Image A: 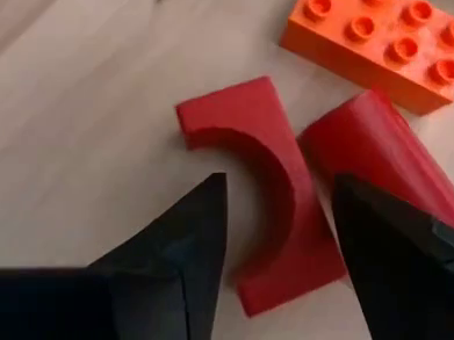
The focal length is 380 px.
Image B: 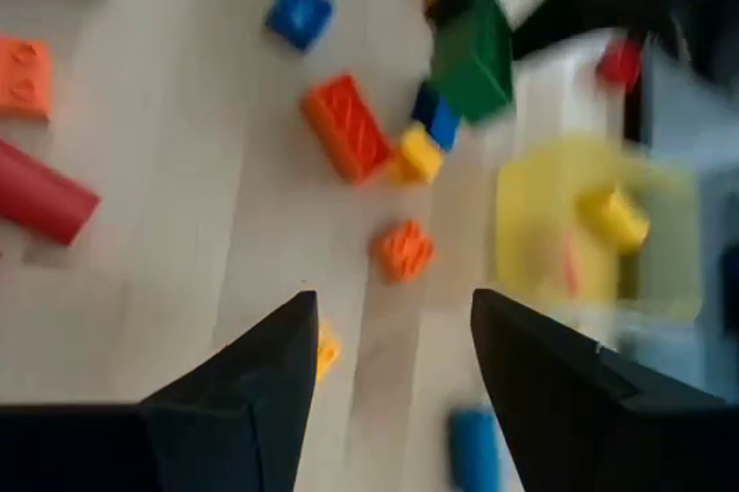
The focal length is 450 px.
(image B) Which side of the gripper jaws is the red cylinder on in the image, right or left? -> Left
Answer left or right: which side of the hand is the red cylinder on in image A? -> Right
